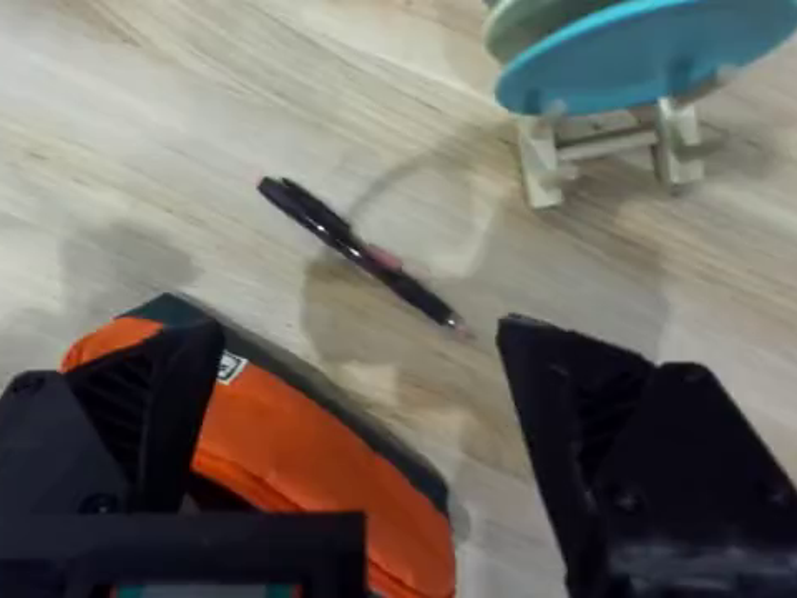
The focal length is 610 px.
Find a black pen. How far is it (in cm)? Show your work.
Position in the image: (357, 251)
Endpoints: (264, 178), (461, 325)
Apparent size = sqrt((461 - 264)^2 + (325 - 178)^2) = 246 px
Physical size ≈ 13.6 cm
Distance from the camera = focal length * physical size / apparent size = 610 * 13.6 / 246 = 33.7 cm
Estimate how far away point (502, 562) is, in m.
0.353
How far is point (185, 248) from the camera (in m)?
0.356
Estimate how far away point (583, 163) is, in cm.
31.9
